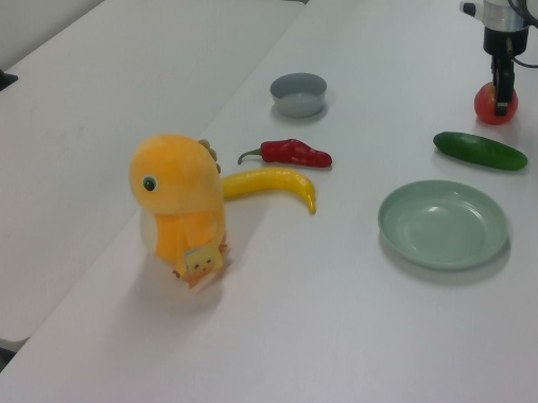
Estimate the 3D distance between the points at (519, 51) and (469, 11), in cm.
11.4
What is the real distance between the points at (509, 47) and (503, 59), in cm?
2.7
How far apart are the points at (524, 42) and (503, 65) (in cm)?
5.2
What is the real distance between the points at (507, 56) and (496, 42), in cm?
3.3
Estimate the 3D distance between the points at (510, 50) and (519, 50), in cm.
1.7
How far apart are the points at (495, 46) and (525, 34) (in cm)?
5.4
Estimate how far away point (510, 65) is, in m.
1.15
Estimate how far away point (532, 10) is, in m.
0.97
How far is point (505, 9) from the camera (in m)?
1.08
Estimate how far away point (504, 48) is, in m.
1.13
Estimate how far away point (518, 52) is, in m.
1.14
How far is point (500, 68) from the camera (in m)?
1.16
